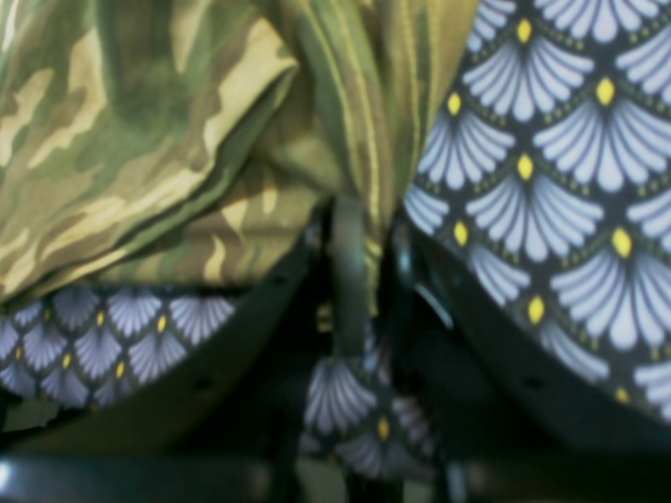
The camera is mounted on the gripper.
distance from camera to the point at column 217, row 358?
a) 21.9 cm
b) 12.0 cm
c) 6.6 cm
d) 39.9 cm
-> c
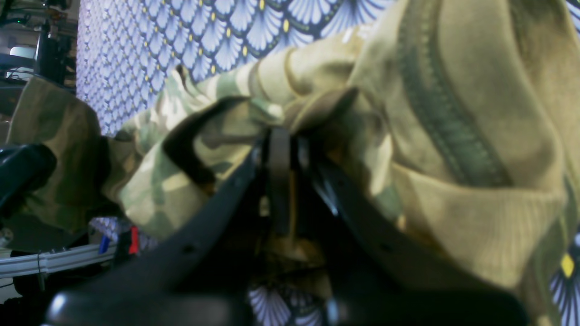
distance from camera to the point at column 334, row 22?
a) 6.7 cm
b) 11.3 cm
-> b
